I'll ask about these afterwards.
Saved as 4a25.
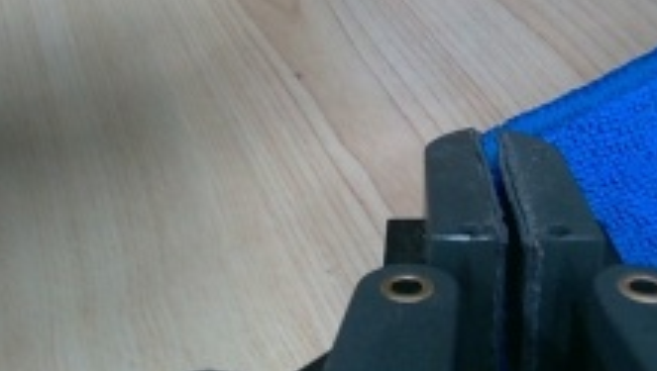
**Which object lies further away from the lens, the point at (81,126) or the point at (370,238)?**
point at (81,126)

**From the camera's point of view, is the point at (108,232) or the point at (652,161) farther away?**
point at (108,232)

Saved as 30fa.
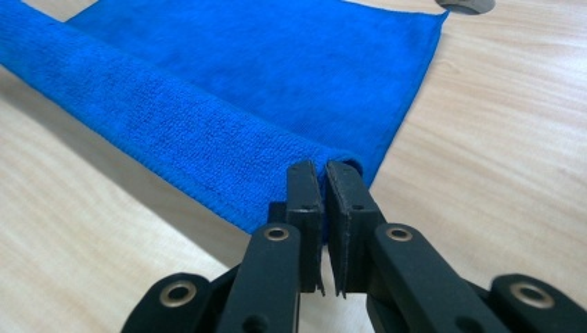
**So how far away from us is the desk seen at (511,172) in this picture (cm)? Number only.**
16.2

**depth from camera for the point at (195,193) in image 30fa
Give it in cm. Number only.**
13.0

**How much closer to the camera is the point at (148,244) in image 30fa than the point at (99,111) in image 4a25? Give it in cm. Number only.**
5.7

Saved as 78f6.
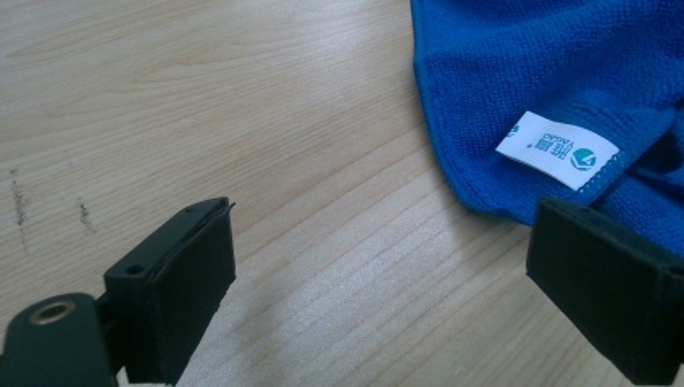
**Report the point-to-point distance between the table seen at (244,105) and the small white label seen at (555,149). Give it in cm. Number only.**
13.4

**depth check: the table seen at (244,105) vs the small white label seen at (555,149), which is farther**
table

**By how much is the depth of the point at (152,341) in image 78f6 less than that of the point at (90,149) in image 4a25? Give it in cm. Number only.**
13.6

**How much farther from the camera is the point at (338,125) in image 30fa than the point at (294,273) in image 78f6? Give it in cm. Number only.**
5.8

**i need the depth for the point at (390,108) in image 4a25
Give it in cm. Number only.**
18.2

